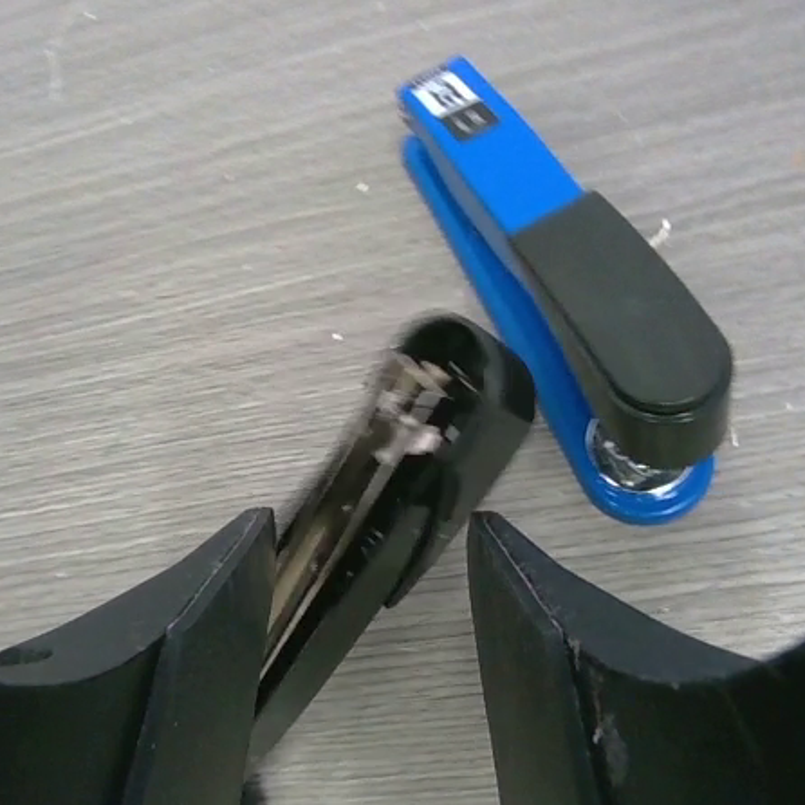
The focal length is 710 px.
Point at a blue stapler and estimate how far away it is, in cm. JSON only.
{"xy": [632, 369], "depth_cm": 14.6}
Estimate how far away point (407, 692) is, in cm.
20.2
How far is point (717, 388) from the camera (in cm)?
14.1
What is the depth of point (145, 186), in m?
0.277
